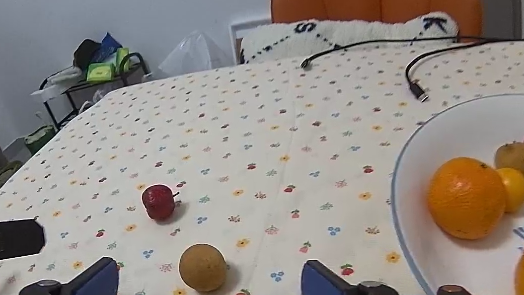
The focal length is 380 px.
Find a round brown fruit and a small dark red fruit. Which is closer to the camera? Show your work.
Round brown fruit: at (203, 266), depth: about 18.7 cm
Small dark red fruit: at (159, 201), depth: about 25.2 cm
Compare the depths: 18.7 < 25.2
Closer: round brown fruit
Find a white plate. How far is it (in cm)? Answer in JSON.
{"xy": [407, 169], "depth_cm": 17.2}
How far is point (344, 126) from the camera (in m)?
0.289
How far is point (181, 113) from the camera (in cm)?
40.4
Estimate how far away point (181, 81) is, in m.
0.497
